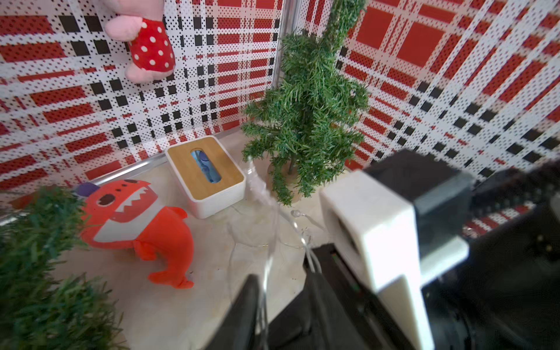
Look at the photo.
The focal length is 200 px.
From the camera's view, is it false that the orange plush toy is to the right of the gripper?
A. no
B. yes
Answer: B
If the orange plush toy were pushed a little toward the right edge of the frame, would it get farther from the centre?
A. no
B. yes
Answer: A
